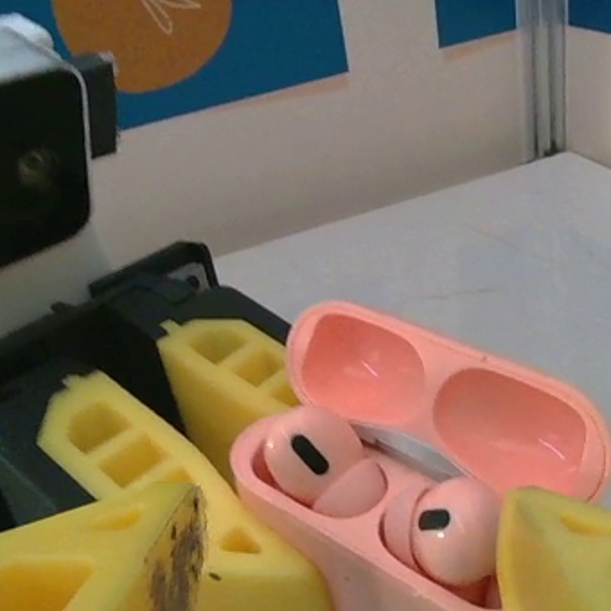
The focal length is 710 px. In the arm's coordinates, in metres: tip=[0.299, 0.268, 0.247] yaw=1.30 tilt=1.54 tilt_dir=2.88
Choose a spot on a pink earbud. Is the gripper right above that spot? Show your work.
Pink earbud: at (317, 462)
Where the gripper would land: (365, 601)
Error right in the image ≈ -0.006 m
Error up in the image ≈ 0.016 m
Image right, in the arm's axes = (cos(yaw), sin(yaw)) = (cos(1.30), sin(1.30)) = (0.267, 0.964)
Image up, in the arm's axes = (-sin(yaw), cos(yaw)) = (-0.964, 0.267)
Move = error right × image right + error up × image up = -0.006 × (0.267, 0.964) + 0.016 × (-0.964, 0.267) = (-0.017, -0.002) m
New position = tip + move = (0.299, 0.268) + (-0.017, -0.002) = (0.282, 0.266) m
Distance to move = √((-0.017)² + (-0.002)²) = 0.017 m
Lined up (within 0.02 m)? 0.017 < 0.02, so yes
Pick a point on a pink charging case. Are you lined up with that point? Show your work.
Pink charging case: at (509, 423)
Where the gripper would land: (365, 601)
Error right in the image ≈ 0.026 m
Error up in the image ≈ 0.020 m
Image right, in the arm's axes = (cos(yaw), sin(yaw)) = (cos(1.30), sin(1.30)) = (0.267, 0.964)
Image up, in the arm's axes = (-sin(yaw), cos(yaw)) = (-0.964, 0.267)
Move = error right × image right + error up × image up = 0.026 × (0.267, 0.964) + 0.020 × (-0.964, 0.267) = (-0.012, 0.030) m
New position = tip + move = (0.299, 0.268) + (-0.012, 0.030) = (0.287, 0.298) m
Distance to move = √((-0.012)² + 0.030²) = 0.032 m
Lined up (within 0.02 m)? 0.032 ≥ 0.02, so no
